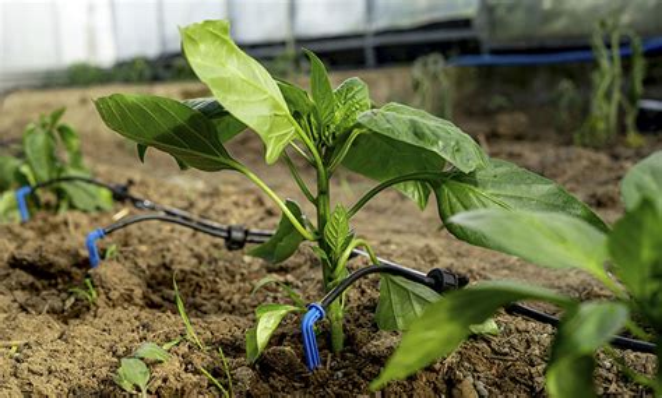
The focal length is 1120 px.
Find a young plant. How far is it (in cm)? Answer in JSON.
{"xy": [326, 151], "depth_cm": 94.8}
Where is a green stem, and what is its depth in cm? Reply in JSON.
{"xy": [393, 183], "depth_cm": 93.7}
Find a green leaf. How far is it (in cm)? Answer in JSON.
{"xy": [454, 324], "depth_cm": 70.1}
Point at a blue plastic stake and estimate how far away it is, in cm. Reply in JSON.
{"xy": [310, 335], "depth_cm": 87.3}
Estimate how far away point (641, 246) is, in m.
0.680
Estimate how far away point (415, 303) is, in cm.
92.1
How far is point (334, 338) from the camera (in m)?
0.933
